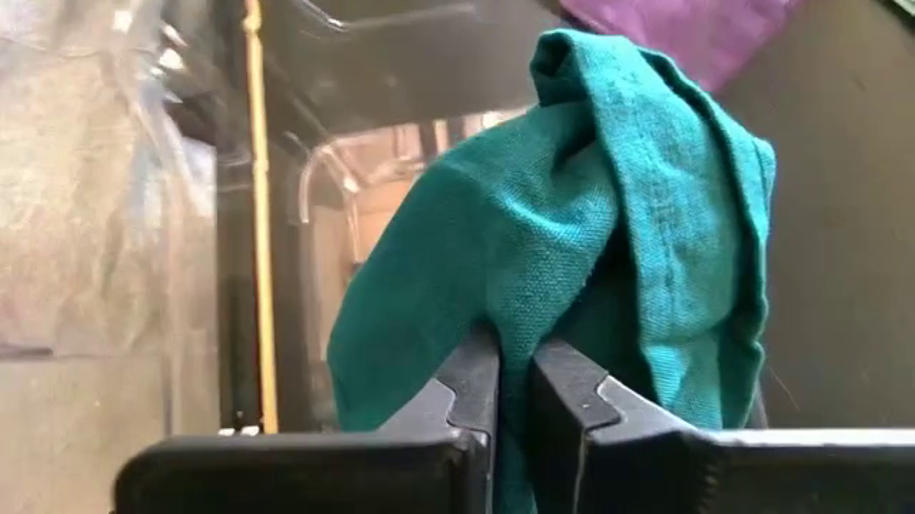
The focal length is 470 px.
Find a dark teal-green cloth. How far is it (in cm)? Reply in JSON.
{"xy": [576, 230], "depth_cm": 8.9}
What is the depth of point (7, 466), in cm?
42.3
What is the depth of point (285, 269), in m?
0.23
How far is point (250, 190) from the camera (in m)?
0.24
